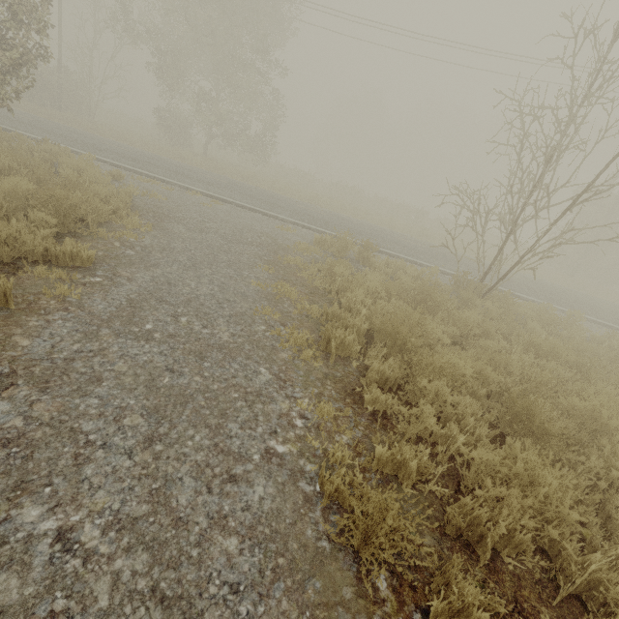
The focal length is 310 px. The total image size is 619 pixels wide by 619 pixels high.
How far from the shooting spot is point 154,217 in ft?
26.3

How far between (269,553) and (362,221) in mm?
16507

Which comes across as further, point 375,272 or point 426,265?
point 426,265

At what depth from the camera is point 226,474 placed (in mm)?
2459

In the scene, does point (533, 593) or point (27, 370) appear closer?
point (533, 593)

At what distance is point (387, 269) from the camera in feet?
28.2

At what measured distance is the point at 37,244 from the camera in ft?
14.6

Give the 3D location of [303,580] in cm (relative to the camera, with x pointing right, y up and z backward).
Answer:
(-4, -173, -198)

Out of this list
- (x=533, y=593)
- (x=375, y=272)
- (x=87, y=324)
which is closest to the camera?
(x=533, y=593)

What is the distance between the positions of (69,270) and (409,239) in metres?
14.4

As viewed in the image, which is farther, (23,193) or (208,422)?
(23,193)

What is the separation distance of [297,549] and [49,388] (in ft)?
8.03

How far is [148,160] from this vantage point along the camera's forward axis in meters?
14.1

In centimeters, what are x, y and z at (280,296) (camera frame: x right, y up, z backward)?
(-55, 25, -581)

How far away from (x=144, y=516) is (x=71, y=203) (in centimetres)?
608

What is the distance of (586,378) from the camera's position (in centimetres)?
539

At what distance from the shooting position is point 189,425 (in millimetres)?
2766

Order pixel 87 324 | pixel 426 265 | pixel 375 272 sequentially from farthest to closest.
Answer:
pixel 426 265 → pixel 375 272 → pixel 87 324

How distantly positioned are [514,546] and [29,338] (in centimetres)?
478

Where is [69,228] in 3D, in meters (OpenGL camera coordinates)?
(-4.34, 1.46, -5.59)

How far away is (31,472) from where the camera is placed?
6.82 ft

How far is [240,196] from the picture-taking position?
12.6 meters
